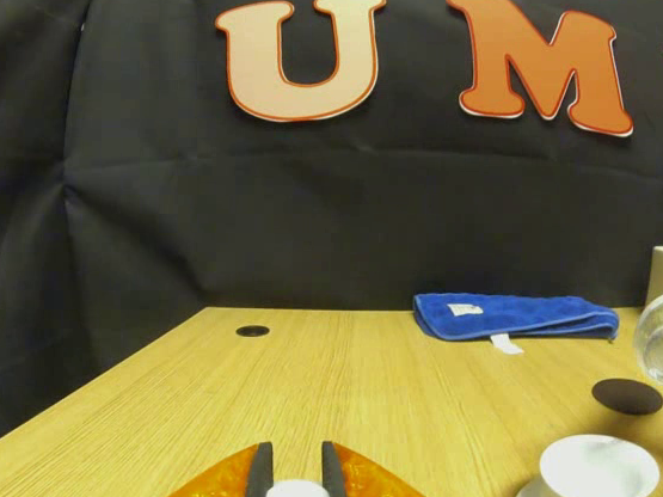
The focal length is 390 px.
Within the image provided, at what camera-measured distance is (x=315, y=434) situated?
0.308m

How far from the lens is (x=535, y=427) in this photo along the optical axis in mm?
295

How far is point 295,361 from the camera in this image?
1.619ft

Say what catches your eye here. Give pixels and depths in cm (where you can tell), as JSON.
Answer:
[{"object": "dark round coaster", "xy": [627, 396]}, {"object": "folded blue cloth", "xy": [516, 317], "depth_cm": 58.3}, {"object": "wooden table", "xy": [293, 390], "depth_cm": 40.5}, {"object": "open teacup", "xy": [595, 476]}]

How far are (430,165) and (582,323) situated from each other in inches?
15.66

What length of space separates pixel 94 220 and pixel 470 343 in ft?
2.313

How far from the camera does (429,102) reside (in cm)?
61.0

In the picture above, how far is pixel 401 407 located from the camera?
36.2 centimetres

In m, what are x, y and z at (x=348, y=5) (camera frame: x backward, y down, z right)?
(-0.578, -0.517, 0.046)

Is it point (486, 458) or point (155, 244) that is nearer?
point (486, 458)

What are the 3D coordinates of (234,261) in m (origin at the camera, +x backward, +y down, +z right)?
(-0.726, 0.026, -0.188)

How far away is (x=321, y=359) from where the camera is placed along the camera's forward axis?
1.660 feet

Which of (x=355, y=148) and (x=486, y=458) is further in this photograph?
(x=355, y=148)

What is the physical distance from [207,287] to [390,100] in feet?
1.764

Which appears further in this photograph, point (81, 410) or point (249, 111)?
point (249, 111)

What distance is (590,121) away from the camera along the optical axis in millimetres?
549

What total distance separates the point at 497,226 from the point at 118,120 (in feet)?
2.405

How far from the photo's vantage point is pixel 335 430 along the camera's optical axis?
317 mm
